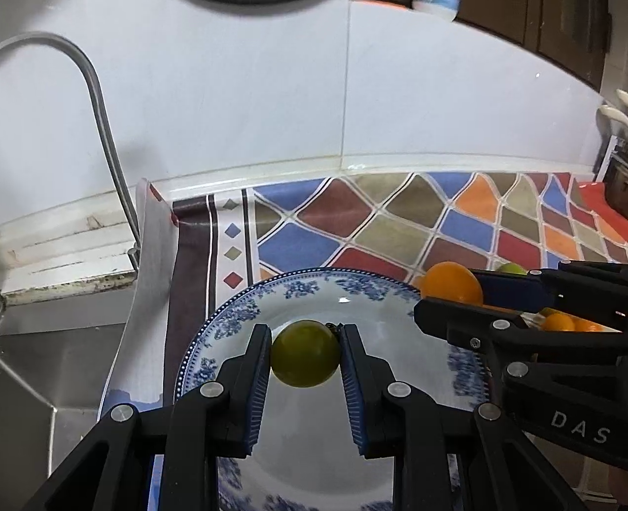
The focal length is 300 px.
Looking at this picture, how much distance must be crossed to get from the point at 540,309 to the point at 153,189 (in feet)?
1.028

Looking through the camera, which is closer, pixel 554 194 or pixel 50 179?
pixel 50 179

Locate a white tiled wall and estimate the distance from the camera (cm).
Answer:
(234, 94), 26.8 cm

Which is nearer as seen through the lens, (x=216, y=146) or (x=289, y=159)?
(x=216, y=146)

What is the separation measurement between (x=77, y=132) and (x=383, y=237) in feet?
1.187

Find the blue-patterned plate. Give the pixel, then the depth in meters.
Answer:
(358, 286), 0.260 meters

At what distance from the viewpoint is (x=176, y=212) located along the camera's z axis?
0.985 ft

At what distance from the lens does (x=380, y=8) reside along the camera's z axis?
23.8 cm

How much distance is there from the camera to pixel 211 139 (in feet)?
0.961

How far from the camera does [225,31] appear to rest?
22.2cm

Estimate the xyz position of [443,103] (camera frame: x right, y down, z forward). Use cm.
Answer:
(17.0, -19.7, 33.3)

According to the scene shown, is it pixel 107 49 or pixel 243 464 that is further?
pixel 107 49

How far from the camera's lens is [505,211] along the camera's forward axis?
39.4 centimetres

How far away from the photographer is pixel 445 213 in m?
0.378

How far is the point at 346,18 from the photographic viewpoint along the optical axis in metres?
0.240

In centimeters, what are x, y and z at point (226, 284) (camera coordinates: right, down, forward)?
(-8.0, 2.7, 26.9)

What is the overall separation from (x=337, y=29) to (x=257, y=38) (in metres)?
0.083

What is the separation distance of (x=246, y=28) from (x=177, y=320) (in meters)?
0.279

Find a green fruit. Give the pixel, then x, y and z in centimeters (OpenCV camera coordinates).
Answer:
[306, 354], at (-0.3, 3.6, 10.5)

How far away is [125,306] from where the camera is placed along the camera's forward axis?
0.266 m
